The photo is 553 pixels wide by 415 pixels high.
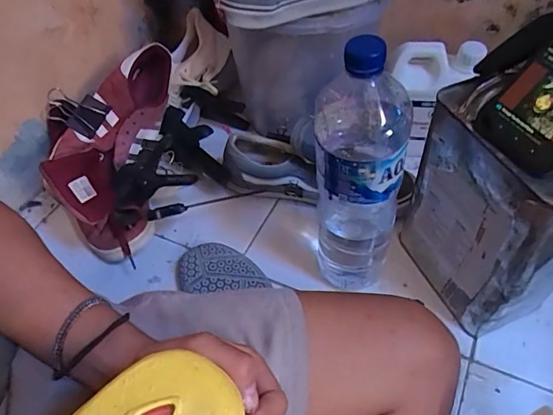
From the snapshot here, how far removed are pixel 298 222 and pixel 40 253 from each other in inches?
13.13

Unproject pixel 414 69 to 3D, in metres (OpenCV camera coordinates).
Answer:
(0.198, -0.198, 0.640)

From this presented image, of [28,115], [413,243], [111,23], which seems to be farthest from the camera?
[111,23]

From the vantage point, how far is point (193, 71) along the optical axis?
72.9cm

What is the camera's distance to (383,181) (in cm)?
40.0

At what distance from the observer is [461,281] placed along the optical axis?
1.644 ft

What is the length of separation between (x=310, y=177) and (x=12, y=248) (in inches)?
15.09

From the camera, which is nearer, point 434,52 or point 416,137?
point 434,52

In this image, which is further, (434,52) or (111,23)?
(111,23)

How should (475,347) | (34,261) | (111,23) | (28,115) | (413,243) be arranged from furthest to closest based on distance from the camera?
(111,23), (28,115), (413,243), (475,347), (34,261)

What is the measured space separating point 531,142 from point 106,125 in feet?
1.69

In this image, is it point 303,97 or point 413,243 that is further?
point 303,97

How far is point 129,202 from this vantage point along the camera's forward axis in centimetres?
60.3

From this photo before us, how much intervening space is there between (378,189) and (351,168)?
1.59 inches

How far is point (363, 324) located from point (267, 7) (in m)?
0.36

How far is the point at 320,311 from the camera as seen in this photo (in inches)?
15.36

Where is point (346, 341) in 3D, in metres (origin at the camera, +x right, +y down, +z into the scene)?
(0.057, 0.110, 0.366)

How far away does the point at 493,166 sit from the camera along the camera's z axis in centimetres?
39.2

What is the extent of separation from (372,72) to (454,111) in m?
0.12

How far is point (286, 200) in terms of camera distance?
2.146 feet

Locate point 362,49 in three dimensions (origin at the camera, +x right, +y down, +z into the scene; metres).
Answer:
(0.066, -0.120, 0.340)

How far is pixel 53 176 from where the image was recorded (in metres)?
0.49

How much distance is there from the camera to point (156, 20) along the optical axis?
0.79 meters
